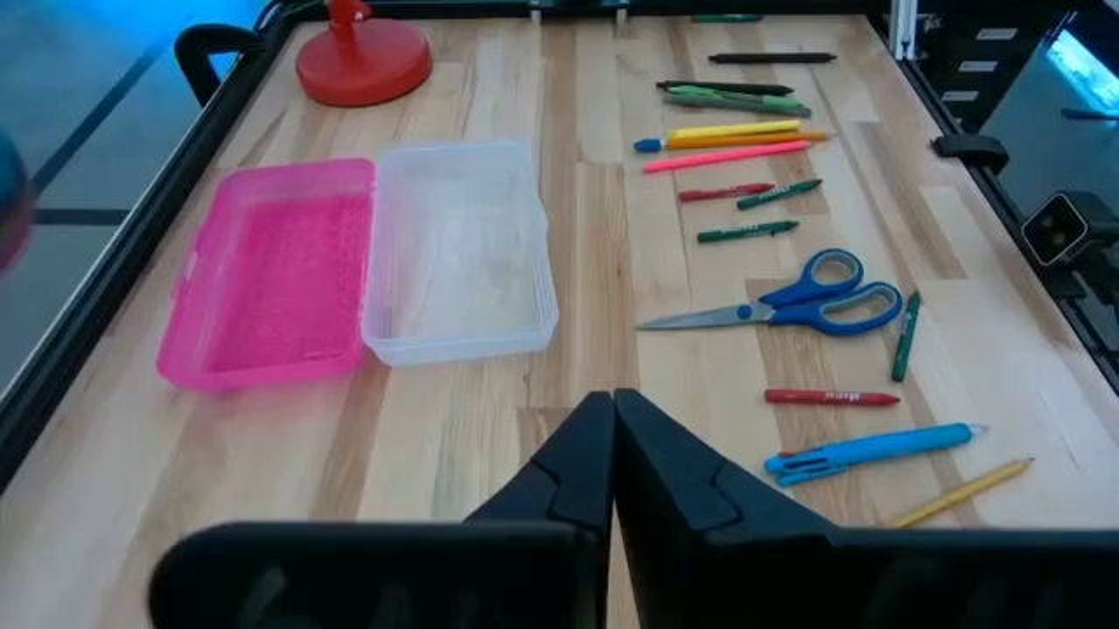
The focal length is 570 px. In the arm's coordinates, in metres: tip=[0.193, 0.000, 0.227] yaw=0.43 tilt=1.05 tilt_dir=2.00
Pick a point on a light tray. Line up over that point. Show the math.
Light tray: at (458, 254)
Spot straight below the gripper: below the picture
Error right in the picture ≈ -0.097 m
Error up in the picture ≈ 0.283 m
Picture right, in the arm's axes = (cos(yaw), sin(yaw)) = (cos(0.43), sin(0.43)) = (0.909, 0.417)
Picture up, in the arm's axes = (-sin(yaw), cos(yaw)) = (-0.417, 0.909)
Move = error right × picture right + error up × picture up = -0.097 × (0.909, 0.417) + 0.283 × (-0.417, 0.909) = (-0.206, 0.217) m
New position = tip + move = (0.193, 0.000) + (-0.206, 0.217) = (-0.013, 0.217) m
Length of the move = √((-0.206)² + 0.217²) = 0.299 m
Lined up already (within 0.02 m)? 0.299 ≥ 0.02, so no
